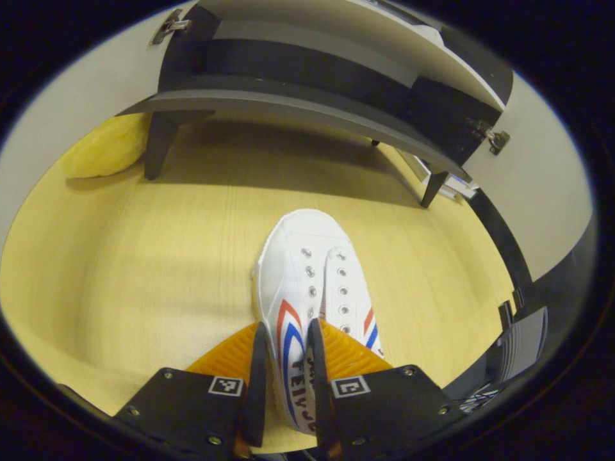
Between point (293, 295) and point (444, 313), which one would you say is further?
point (444, 313)

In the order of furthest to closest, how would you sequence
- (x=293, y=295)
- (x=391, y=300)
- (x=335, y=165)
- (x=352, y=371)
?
(x=335, y=165) > (x=391, y=300) > (x=293, y=295) > (x=352, y=371)

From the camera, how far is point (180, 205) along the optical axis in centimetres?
19.1

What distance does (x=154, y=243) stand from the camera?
0.155 metres

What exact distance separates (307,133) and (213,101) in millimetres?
304

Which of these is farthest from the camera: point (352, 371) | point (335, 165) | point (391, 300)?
point (335, 165)

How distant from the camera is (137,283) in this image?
0.127 m

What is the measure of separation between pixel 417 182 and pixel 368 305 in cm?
42.8

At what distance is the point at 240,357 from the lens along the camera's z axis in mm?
85

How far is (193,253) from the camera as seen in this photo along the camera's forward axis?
166mm

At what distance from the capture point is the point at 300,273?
0.153 meters

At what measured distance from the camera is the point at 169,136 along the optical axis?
16.2 cm

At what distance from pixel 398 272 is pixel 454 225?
29.5 centimetres

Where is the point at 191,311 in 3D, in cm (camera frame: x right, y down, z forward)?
(-9.2, 7.6, 13.5)

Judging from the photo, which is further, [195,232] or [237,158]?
[237,158]

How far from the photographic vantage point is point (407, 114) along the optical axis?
15.20 inches

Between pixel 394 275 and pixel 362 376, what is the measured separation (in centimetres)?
18.7

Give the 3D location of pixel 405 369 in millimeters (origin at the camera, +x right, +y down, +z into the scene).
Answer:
(48, 72, 65)

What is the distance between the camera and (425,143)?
0.270 metres

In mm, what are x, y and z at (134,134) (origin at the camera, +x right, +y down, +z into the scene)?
(-206, -135, 152)

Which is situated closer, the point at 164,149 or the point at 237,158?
the point at 164,149

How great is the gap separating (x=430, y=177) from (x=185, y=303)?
436 millimetres

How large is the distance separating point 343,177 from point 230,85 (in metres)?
0.235
